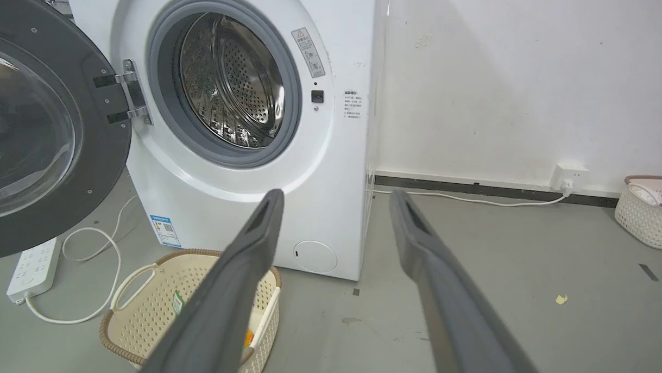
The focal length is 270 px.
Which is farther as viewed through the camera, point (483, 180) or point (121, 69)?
point (483, 180)

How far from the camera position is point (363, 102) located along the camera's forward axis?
44.7 cm

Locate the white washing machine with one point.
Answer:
[238, 216]

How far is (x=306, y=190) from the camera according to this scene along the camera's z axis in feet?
1.854

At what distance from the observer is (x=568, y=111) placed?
847mm

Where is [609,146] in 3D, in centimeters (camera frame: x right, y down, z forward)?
(95.2, -13.6, 86.9)

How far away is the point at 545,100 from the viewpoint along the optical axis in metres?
0.846

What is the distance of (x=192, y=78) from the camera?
2.075 ft

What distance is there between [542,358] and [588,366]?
0.304ft

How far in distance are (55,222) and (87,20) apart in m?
0.405

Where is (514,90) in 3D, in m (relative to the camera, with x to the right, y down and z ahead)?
(0.600, -0.314, 0.853)

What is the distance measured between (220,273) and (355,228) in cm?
52.9

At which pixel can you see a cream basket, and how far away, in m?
(146, 293), 0.544 m

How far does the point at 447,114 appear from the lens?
36.75 inches

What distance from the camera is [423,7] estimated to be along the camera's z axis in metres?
0.792

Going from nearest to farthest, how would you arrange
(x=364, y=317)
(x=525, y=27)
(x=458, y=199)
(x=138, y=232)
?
(x=364, y=317) → (x=525, y=27) → (x=138, y=232) → (x=458, y=199)

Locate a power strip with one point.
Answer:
[31, 266]

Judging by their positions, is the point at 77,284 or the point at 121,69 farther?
the point at 77,284

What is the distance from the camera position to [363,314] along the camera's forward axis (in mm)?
635

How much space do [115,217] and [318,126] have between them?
94.5 centimetres
